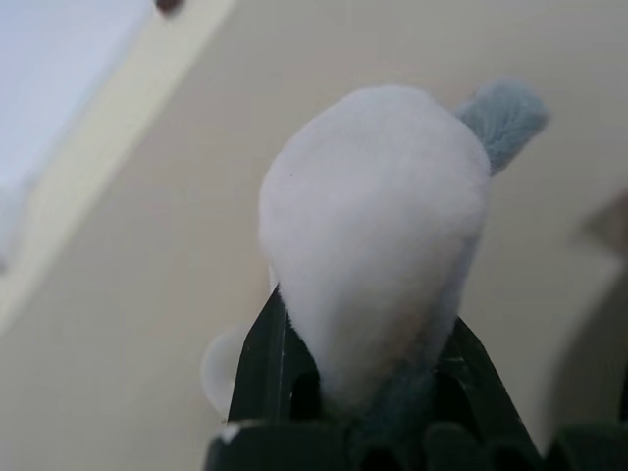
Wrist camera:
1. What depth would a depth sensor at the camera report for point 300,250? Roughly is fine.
62 millimeters.
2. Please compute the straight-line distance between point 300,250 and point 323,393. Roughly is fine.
24 millimeters.
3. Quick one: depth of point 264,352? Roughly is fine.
66 millimeters.
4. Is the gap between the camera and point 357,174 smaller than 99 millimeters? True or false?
True.
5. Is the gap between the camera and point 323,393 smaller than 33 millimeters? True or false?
False.
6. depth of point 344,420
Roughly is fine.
64 millimeters.
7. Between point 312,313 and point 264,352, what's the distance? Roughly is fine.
12 millimeters.
